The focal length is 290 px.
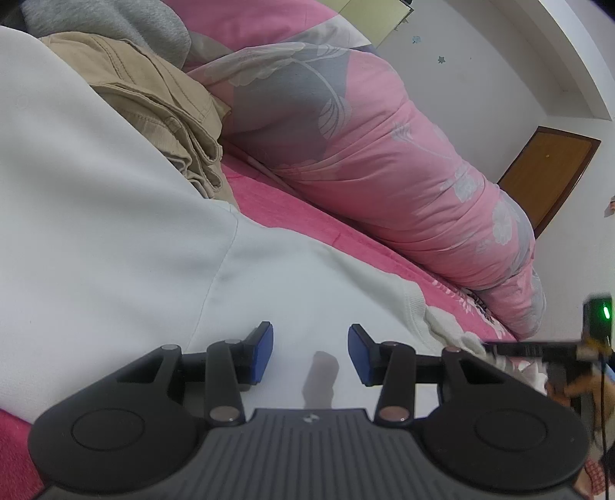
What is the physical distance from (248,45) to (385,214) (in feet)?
0.941

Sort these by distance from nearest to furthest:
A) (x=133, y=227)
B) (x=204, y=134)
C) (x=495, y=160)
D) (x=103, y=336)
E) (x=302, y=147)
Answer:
(x=103, y=336) < (x=133, y=227) < (x=204, y=134) < (x=302, y=147) < (x=495, y=160)

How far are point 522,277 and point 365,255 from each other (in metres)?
0.618

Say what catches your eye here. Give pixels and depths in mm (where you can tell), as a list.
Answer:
- pink floral duvet (384, 154): 331 mm
- ribbed cuff (417, 308)
- pink bedsheet (308, 219): 324 mm
- white sweatshirt (115, 239): 106 mm

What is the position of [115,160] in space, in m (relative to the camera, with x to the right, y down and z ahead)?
(-0.097, -0.052, 0.112)

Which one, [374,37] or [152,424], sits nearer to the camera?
[152,424]

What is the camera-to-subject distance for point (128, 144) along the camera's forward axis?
11.9cm

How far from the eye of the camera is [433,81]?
185.8cm

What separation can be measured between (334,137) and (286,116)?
61 mm

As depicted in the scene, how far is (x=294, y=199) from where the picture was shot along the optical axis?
13.60 inches

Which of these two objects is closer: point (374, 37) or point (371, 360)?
point (371, 360)

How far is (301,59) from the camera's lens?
0.864ft

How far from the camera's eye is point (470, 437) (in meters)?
0.047

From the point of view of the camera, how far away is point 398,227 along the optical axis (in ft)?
1.325

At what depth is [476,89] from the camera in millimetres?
1836

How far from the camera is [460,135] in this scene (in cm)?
204.7

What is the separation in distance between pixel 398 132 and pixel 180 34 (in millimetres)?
296

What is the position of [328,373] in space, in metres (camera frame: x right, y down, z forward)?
(0.011, 0.061, 0.151)
